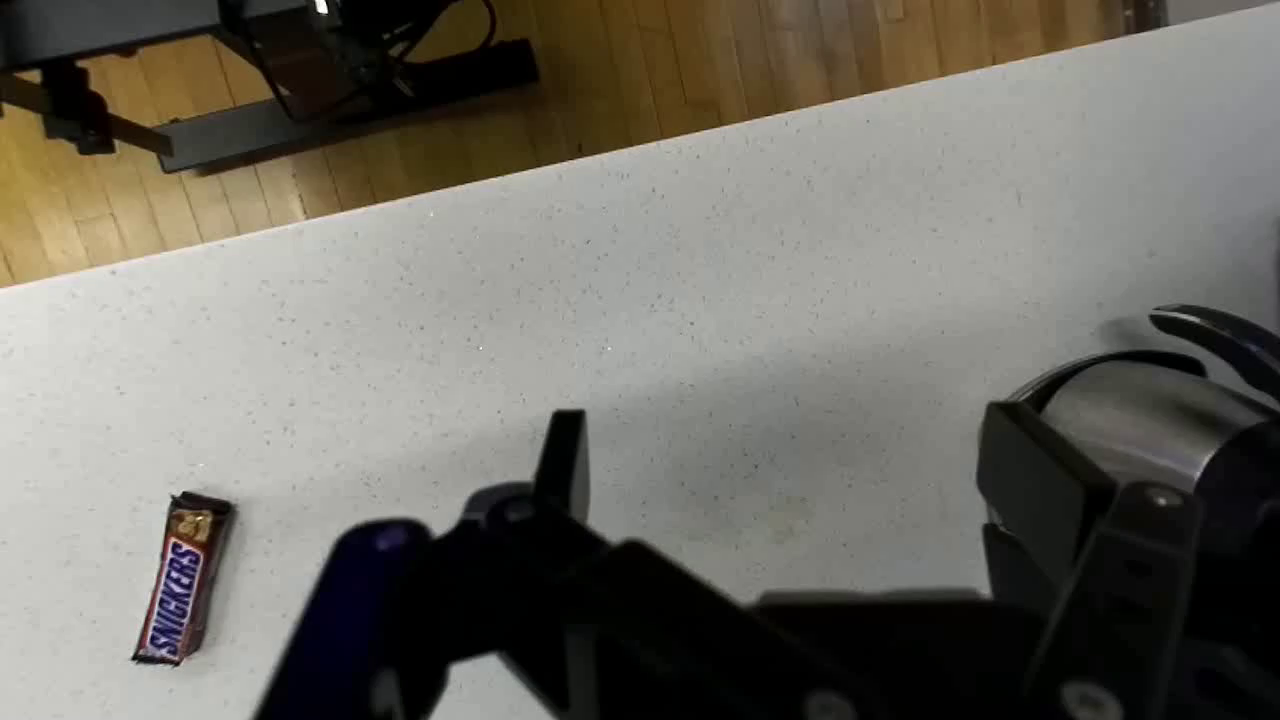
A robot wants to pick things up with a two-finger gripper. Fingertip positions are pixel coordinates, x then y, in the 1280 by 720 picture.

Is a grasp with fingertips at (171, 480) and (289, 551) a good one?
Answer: No

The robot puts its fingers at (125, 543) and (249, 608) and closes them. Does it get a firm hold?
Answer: Yes

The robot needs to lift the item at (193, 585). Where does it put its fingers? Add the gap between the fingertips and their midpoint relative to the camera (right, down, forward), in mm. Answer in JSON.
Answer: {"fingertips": [[147, 568], [231, 583]], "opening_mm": 51, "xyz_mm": [-300, 147, 480]}

